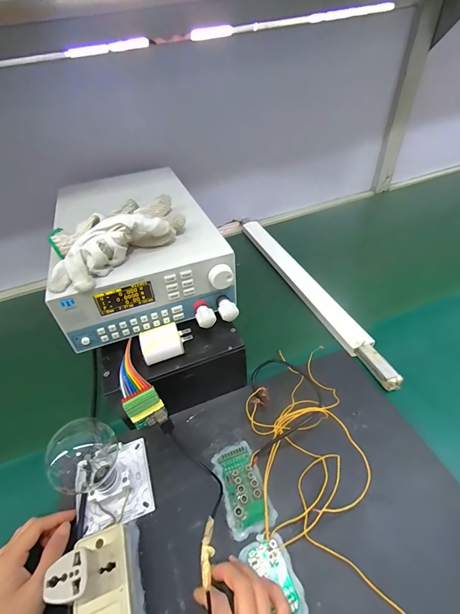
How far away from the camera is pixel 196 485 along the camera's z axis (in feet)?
1.207

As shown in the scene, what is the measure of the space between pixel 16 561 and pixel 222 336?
0.304 meters

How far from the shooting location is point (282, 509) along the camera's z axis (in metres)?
0.352

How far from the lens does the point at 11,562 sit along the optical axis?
28.5 cm

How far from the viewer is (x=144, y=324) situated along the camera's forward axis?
1.230 feet

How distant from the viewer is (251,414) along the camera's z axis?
1.333 feet

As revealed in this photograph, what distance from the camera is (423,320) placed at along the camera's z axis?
1.774 feet

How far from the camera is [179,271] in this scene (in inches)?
13.50

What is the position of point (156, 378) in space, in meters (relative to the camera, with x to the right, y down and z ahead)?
(-0.091, 0.086, 0.362)

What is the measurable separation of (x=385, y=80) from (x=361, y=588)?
35.50 inches

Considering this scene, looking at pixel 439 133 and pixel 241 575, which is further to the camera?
pixel 439 133

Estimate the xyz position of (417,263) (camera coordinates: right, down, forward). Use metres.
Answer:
(0.460, -0.107, 0.752)

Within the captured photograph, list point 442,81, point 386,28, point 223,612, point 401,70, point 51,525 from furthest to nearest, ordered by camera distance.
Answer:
point 442,81, point 401,70, point 386,28, point 51,525, point 223,612

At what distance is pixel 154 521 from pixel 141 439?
95mm

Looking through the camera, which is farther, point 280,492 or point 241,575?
point 280,492

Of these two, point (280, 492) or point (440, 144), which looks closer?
point (280, 492)

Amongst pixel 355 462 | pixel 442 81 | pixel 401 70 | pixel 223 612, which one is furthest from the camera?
pixel 442 81

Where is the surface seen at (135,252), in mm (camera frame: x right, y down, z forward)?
(-119, -68, 368)

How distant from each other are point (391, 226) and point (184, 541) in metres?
0.793

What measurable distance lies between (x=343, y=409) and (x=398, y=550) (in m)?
0.150

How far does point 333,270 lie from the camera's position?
80.3 cm

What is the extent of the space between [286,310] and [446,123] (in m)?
1.066

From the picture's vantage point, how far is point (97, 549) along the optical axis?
0.307m
